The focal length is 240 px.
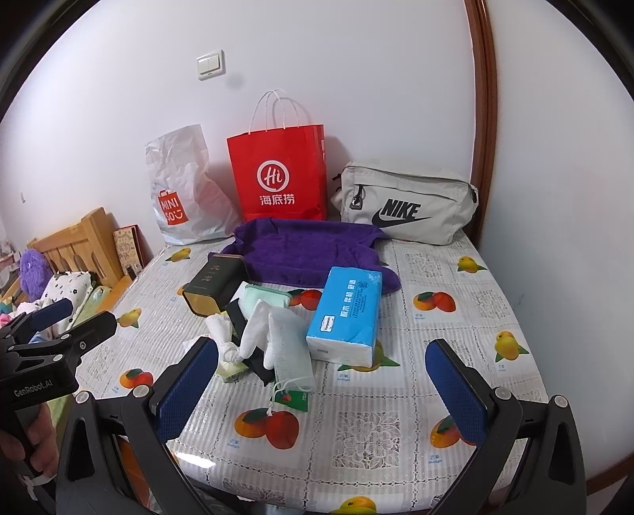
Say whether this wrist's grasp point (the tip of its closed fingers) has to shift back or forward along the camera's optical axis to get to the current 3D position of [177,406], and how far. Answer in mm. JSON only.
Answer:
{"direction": "back", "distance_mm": 62}

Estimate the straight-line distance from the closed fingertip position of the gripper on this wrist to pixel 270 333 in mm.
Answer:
178

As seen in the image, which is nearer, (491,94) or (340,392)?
(340,392)

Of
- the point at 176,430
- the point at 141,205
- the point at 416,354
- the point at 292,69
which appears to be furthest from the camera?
the point at 141,205

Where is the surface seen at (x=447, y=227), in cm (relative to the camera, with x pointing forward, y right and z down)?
(54.7, 31.2, -10.4)

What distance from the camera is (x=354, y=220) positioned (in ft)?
1.995

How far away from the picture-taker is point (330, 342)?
0.306m

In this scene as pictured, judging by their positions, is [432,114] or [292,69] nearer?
[292,69]

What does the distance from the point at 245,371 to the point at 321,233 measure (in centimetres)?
40.1

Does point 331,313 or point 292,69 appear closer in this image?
point 331,313

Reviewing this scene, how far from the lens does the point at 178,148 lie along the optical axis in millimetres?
465

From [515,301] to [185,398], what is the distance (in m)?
0.738

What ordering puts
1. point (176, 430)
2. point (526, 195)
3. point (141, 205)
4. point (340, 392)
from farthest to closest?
1. point (141, 205)
2. point (526, 195)
3. point (340, 392)
4. point (176, 430)

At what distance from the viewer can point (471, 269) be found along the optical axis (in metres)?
0.482

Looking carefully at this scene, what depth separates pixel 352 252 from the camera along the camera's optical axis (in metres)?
0.543

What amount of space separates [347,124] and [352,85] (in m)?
0.122

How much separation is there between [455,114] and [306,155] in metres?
0.481

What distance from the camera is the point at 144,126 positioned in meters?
0.579

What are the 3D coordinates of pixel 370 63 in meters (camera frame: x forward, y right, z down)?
(0.487, 0.135, -0.571)

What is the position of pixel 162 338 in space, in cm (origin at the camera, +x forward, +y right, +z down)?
(37.1, -29.8, 12.8)

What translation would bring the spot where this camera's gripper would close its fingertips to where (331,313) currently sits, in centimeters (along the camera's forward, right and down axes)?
(20.6, 1.1, 2.5)

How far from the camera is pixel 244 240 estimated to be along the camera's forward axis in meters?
0.596

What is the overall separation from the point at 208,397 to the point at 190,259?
0.404 meters

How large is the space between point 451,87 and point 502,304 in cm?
61.8

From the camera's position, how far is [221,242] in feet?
2.092

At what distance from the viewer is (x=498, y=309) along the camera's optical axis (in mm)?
381

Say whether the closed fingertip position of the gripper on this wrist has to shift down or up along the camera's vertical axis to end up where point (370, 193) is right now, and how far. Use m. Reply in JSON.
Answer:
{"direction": "up", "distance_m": 0.223}
